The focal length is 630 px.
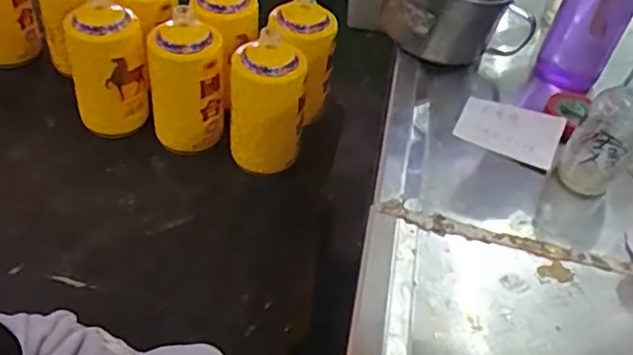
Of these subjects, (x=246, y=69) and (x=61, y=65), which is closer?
(x=246, y=69)

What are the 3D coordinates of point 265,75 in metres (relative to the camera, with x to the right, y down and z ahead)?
(-0.056, -0.112, 0.685)

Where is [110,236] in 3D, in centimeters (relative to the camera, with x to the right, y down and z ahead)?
(-23.2, 6.6, 70.5)

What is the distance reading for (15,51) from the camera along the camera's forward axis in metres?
0.88

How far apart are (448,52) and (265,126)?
0.22 m

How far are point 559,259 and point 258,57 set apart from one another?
371 mm

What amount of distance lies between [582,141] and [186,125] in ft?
1.45

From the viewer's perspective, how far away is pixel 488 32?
691 millimetres

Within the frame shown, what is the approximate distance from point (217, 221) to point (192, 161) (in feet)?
0.36

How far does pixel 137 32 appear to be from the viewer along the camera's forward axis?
72.2 cm

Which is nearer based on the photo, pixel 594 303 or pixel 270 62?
pixel 594 303

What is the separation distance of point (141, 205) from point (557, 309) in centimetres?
46.7

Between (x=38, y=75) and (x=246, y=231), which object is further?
(x=38, y=75)

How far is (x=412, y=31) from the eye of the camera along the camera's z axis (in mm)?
679

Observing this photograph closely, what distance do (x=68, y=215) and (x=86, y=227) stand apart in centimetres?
2.5

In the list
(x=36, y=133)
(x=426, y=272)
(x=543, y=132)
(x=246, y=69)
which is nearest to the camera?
(x=426, y=272)

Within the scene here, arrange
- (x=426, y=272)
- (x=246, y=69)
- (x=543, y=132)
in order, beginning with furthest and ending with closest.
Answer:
(x=246, y=69)
(x=543, y=132)
(x=426, y=272)

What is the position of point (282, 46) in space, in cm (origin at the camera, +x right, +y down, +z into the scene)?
(-3.8, -14.6, 69.9)

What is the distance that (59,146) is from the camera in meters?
0.80

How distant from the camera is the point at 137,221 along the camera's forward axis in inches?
28.48

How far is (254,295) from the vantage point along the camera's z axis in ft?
2.17

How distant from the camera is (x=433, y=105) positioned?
723 mm

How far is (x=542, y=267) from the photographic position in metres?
0.53
